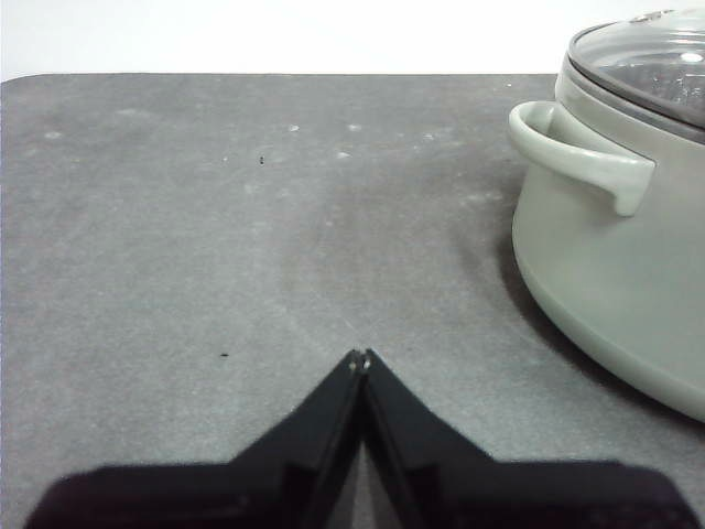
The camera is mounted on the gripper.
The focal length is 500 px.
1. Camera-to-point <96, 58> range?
26.6 inches
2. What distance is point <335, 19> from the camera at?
26.3 inches
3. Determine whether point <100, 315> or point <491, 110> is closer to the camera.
Point <100, 315>
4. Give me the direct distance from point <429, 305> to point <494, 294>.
1.7 inches
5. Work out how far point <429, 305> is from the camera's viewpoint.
11.9 inches
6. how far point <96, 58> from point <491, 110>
20.7 inches
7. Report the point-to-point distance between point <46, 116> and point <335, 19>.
14.6 inches
